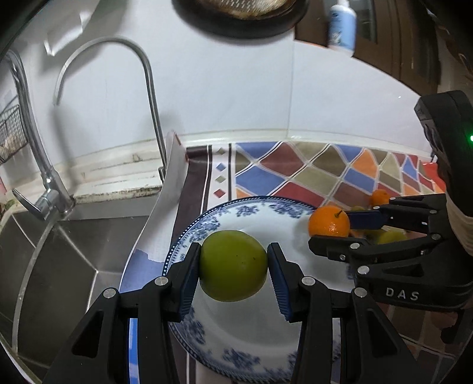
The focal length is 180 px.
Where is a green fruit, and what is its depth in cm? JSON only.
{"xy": [233, 260], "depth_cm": 9.8}
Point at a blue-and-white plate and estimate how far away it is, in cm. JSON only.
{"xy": [244, 340], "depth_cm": 12.0}
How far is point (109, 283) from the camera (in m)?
0.18
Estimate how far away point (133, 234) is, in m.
0.24
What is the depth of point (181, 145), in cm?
29.1
